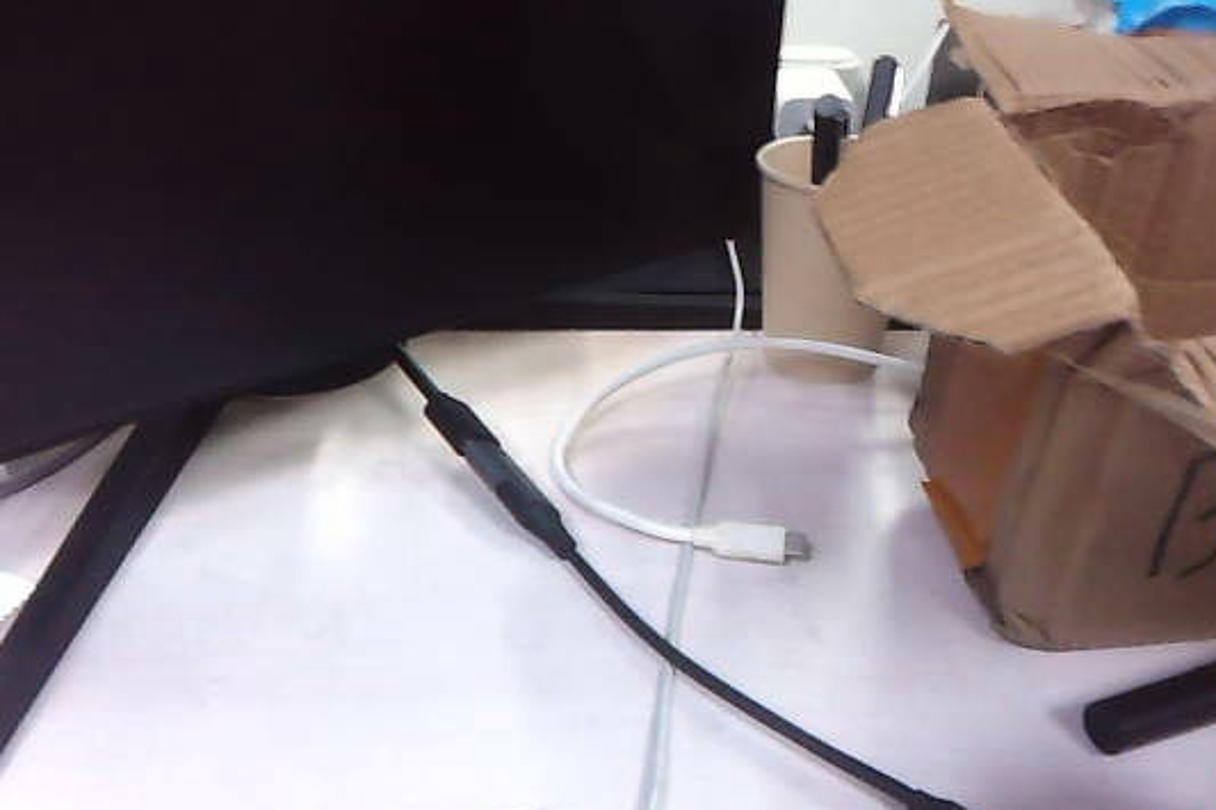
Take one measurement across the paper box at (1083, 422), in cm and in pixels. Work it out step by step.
Actual size: about 19.4 cm
Opposite edges: (1083, 33), (1083, 646)
Size in the image = 646 - 33 = 613 px
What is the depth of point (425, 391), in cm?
40.2
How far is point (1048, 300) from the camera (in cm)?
24.0
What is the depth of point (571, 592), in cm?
34.2
